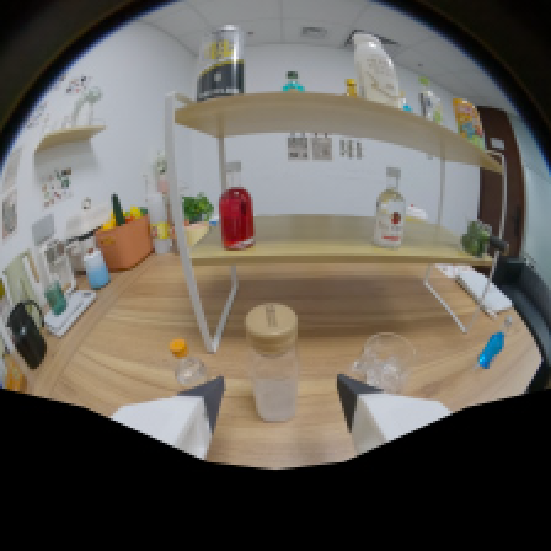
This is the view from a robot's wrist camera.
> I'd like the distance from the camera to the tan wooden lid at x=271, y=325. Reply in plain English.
It's about 14.8 cm away.
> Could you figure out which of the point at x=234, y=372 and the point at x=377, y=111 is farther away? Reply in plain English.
The point at x=234, y=372, I'd say.
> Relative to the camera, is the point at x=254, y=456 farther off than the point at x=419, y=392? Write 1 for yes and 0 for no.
0
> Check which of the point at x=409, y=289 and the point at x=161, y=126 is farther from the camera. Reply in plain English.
The point at x=161, y=126 sits farther back.
